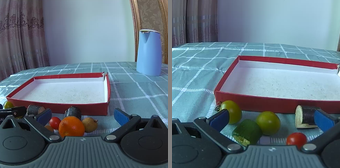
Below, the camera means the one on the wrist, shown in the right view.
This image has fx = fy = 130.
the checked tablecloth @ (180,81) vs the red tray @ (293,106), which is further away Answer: The checked tablecloth is further away.
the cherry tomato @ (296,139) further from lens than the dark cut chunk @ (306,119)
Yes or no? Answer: no
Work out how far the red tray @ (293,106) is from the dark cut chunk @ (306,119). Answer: Straight line: 3.7 cm.
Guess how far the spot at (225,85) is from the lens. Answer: It's roughly 25.5 cm from the lens.
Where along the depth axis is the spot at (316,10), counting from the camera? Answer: It's roughly 91.0 cm from the lens.
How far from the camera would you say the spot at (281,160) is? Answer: I'd say 5.2 cm.
